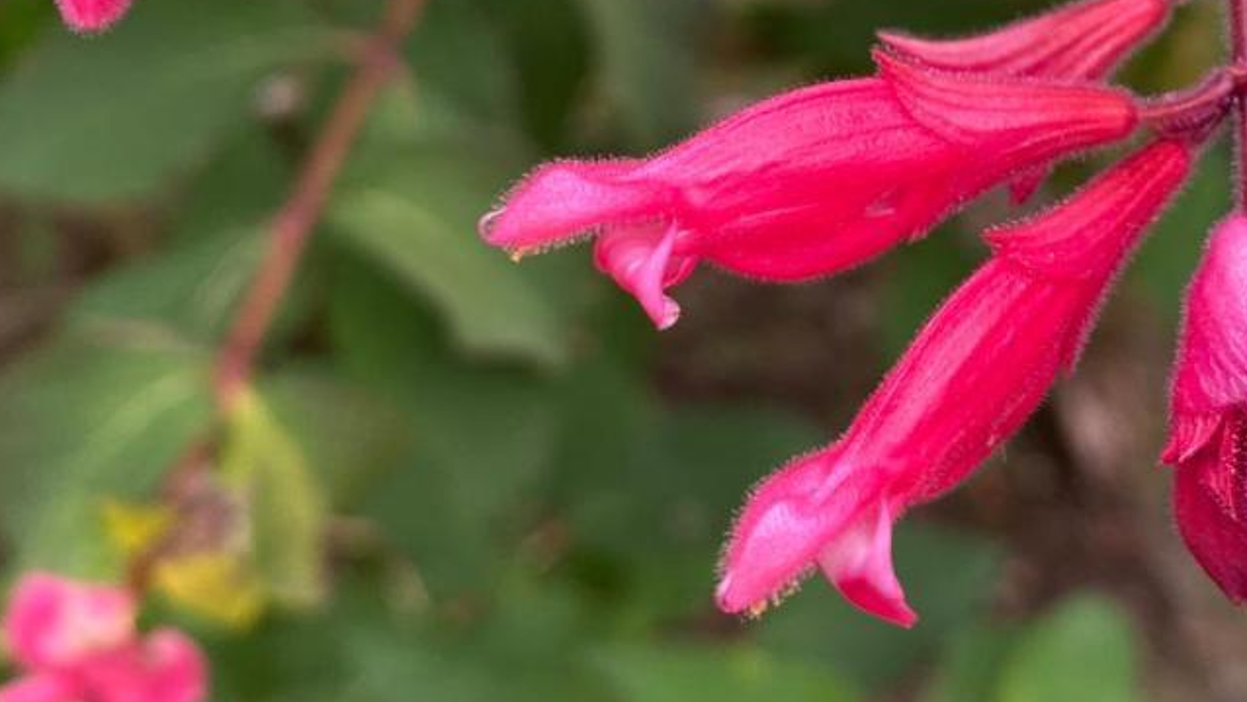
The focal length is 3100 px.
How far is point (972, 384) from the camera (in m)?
0.15
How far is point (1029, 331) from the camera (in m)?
0.15
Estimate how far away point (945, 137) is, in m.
0.15
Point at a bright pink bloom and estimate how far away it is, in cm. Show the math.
Position in the image: (808, 176)
Edges: (493, 241), (1132, 100)
Size in pixels = √((1132 − 493)² + (241 − 100)²) = 654 px
True size ≈ 3.3 cm
Depth = focal length × true size / size in pixels = 3100 × 3.3 / 654 = 15.6 cm
